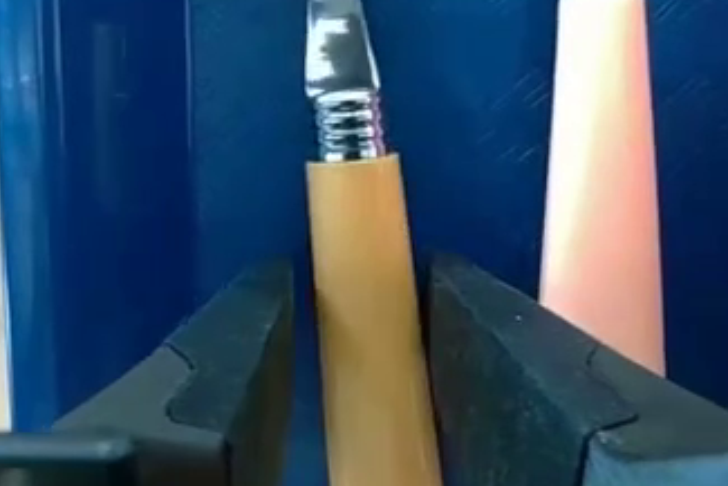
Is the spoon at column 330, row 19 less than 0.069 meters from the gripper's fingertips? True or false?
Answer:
true
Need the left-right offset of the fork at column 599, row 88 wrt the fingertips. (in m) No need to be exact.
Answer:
That's 0.03 meters to the right.
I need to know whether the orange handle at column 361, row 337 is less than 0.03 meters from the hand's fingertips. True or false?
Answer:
true
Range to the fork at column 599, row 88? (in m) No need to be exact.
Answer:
Depth: 0.09 meters.
